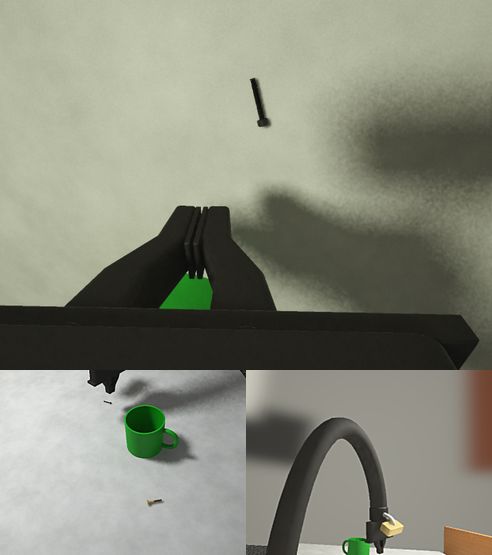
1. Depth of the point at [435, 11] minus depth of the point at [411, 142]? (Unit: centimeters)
About -2.5 cm
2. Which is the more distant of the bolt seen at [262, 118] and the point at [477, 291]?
The point at [477, 291]
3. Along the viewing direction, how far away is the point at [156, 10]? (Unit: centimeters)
About 12.4 cm
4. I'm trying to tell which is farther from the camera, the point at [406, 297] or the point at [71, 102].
The point at [406, 297]
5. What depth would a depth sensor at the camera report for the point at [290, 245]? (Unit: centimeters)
About 17.5 cm
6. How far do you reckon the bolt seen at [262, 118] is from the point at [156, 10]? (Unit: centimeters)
About 7.0 cm
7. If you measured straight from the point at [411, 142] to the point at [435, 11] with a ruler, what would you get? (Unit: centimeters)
About 5.5 cm
